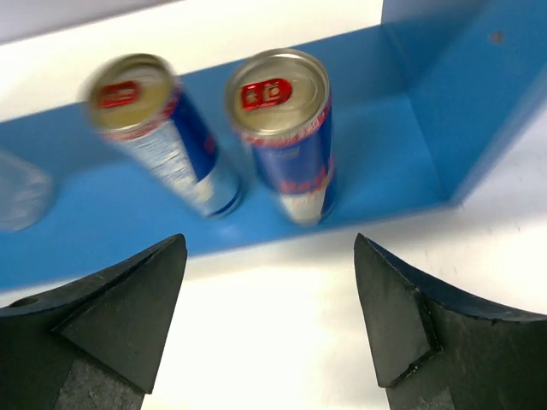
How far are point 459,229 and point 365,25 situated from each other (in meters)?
0.226

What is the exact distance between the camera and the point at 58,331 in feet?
0.221

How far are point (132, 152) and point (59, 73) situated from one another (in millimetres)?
322

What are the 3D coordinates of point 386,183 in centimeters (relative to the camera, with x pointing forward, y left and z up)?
(27.2, -8.6, 1.6)

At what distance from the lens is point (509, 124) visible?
159 millimetres

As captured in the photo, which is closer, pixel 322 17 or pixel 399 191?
pixel 399 191

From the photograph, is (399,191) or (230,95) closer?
(230,95)

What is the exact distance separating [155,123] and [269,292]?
0.516 ft

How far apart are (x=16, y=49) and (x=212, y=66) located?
29.1 centimetres

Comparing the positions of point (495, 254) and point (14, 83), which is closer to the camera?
point (495, 254)

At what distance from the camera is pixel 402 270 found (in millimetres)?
101

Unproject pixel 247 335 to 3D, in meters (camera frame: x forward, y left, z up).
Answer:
(0.257, 0.025, -0.101)

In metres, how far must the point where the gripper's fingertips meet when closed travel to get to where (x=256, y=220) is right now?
0.132

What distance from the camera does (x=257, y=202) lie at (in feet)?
0.941

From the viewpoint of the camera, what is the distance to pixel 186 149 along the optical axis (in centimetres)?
19.3

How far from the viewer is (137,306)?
10.2 cm

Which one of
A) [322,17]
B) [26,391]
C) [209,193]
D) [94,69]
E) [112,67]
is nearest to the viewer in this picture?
[26,391]

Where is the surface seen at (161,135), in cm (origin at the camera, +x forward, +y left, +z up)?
(17.4, 6.2, 3.5)

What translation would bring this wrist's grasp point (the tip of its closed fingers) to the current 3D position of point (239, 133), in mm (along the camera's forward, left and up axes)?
(8, 14, 51)

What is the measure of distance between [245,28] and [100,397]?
380 mm

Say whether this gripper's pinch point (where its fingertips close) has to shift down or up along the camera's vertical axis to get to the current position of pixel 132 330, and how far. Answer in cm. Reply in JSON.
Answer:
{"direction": "down", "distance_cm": 2.0}

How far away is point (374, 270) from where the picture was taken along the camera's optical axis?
11.4 cm

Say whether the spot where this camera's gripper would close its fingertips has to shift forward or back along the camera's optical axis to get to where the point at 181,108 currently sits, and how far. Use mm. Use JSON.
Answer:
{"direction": "forward", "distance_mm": 27}

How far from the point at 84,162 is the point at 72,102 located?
9.5 centimetres

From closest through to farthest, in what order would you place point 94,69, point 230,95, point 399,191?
point 230,95, point 399,191, point 94,69

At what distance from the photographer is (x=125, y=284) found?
9.5cm

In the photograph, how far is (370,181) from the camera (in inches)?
10.84
